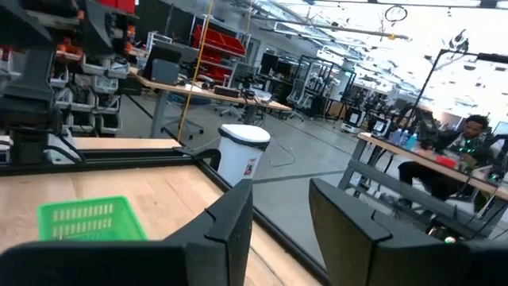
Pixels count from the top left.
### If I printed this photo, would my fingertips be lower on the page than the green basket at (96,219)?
No.

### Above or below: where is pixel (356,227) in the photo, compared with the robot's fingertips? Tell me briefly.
In the photo, pixel (356,227) is below the robot's fingertips.

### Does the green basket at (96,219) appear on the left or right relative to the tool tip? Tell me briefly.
Easy: left.

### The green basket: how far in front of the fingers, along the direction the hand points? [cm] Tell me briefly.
Close to 24.0 cm.

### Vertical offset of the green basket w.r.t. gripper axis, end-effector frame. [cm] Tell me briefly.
About 19.8 cm down.

